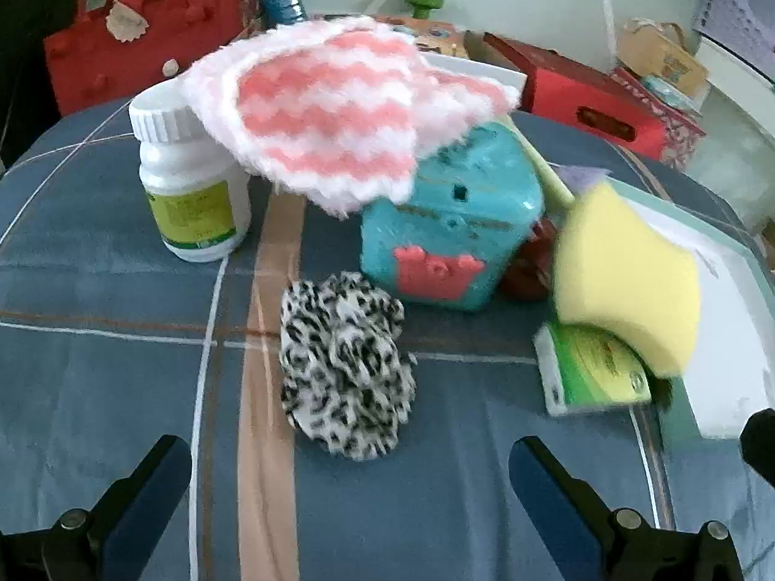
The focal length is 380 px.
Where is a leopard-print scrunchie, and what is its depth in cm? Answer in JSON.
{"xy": [343, 363], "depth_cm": 15.7}
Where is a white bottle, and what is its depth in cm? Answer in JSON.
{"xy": [193, 186], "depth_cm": 17.5}
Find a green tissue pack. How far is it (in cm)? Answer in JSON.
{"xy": [595, 369], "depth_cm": 16.7}
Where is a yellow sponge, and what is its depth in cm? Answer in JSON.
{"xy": [625, 284], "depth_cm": 13.9}
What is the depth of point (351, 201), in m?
0.133
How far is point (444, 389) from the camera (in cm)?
18.3
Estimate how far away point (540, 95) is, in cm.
44.8
